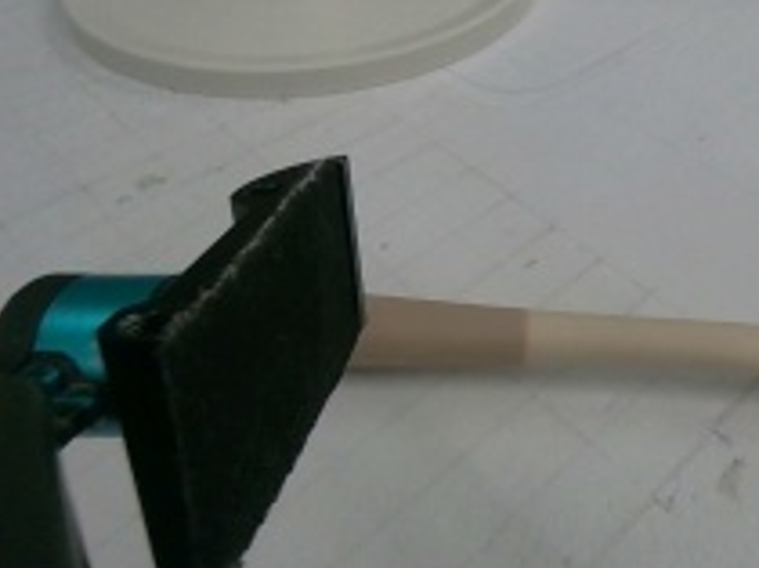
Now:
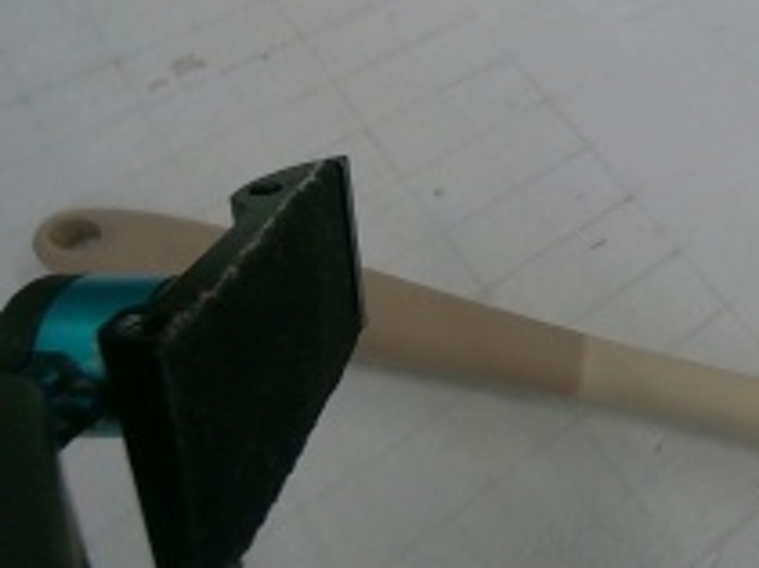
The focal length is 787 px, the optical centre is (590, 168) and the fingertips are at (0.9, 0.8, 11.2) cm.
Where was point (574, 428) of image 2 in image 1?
[530, 402]
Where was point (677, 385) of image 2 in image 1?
[616, 344]
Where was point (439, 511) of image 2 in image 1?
[414, 484]
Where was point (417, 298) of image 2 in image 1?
[390, 305]
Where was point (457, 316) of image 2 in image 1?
[420, 314]
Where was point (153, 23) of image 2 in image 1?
[117, 157]
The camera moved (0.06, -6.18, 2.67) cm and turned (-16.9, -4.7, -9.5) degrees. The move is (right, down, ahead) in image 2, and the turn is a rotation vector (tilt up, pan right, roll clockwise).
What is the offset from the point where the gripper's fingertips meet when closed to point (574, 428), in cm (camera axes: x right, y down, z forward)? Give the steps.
In image 1: (530, 402)
Lens distortion: small
Without the rotation = (530, 402) rotated by (16.9, 4.7, 9.5) degrees = (579, 157)
Disparity in y = 157 - 428 = -271 px
Pixels from centre = 157 - 168 = -11 px
Depth = (focal length * move down - pixels from centre * move ahead) / disparity = (787 * (-6.18) - (-11) * 2.67) / (-271) = (-4863.66 - (-29.37)) / (-271) = -4834.29 / (-271) = 17.8 cm
Right of the camera = (x - centre x) * depth / focal length = (574 - 590) * 17.8 / 787 = -0.4 cm
Down from the camera = (y - centre y) * depth / focal length = (428 - 168) * 17.8 / 787 = 5.9 cm
Offset = (right, down, depth) - fingertips = (-0.4, 5.9, 17.8) - (0.9, 0.8, 11.2) = (-1.3, 5.1, 6.6) cm
If I closed now, would that point be between the fingertips? no
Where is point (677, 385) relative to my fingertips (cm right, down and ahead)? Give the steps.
In image 1: (616, 344)
Lens distortion: small
Without the rotation = (616, 344) rotated by (16.9, 4.7, 9.5) degrees = (670, 117)
Disparity in y = 117 - 385 = -268 px
Pixels from centre = 117 - 168 = -51 px
Depth = (focal length * move down - pixels from centre * move ahead) / disparity = (787 * (-6.18) - (-51) * 2.67) / (-268) = (-4863.66 - (-136.17)) / (-268) = -4727.49 / (-268) = 17.6 cm
Right of the camera = (x - centre x) * depth / focal length = (677 - 590) * 17.6 / 787 = 1.9 cm
Down from the camera = (y - centre y) * depth / focal length = (385 - 168) * 17.6 / 787 = 4.9 cm
Offset = (right, down, depth) - fingertips = (1.9, 4.9, 17.6) - (0.9, 0.8, 11.2) = (1.0, 4.1, 6.4) cm
If I closed now, would that point be between the fingertips? no
